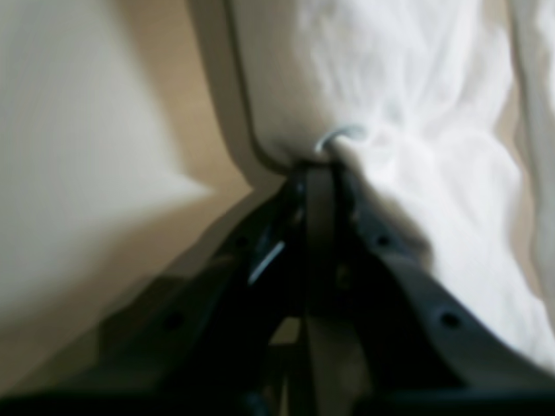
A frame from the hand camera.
- If I drew a straight line from pixel (309, 216) to pixel (160, 329), how long would it be in cm? Just the number.
= 5.2
- Check: pixel (309, 216) nearer than 5 centimeters to camera?
= no
- How far into the scene is pixel (148, 99), counting from the camera in cm? Just the number.
= 10.9
- Which is closest to the camera between pixel (160, 329) and pixel (0, 177)?
= pixel (160, 329)
